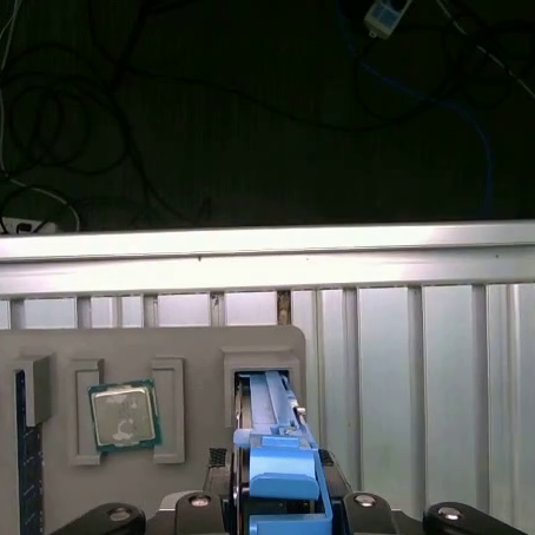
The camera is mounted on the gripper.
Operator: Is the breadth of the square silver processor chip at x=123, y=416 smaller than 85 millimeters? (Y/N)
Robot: Y
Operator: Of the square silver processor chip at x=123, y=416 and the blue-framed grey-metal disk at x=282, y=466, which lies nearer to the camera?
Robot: the blue-framed grey-metal disk
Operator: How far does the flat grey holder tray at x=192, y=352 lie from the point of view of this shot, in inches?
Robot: about 10.7 inches
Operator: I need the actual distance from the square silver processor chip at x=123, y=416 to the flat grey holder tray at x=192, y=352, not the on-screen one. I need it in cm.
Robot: about 5.2 centimeters
